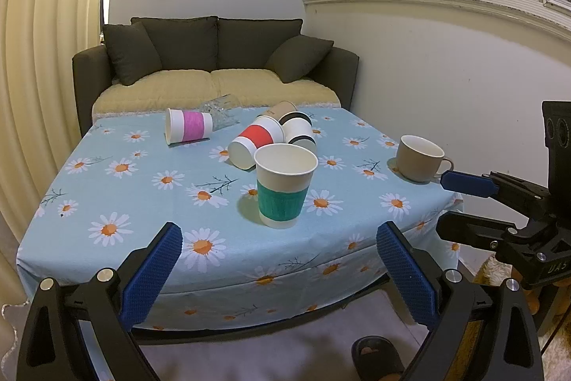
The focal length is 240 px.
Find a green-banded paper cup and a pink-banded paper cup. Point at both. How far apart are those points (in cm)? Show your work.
Green-banded paper cup: pixel (284, 184), depth ≈ 26.2 cm
Pink-banded paper cup: pixel (186, 126), depth ≈ 44.9 cm
Offset in the image plane ≈ 20.9 cm
Depth offset = 44.9 - 26.2 = 18.7 cm
Straight-line distance = √(offset in the image plane² + depth offset²) = √(20.9² + 18.7²) = 28.0 cm
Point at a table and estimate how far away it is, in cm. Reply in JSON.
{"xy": [82, 236], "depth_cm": 22.5}
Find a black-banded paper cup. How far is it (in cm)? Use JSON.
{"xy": [299, 131], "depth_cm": 44.6}
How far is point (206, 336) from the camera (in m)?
0.47
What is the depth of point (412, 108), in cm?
85.4
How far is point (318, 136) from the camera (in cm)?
58.0
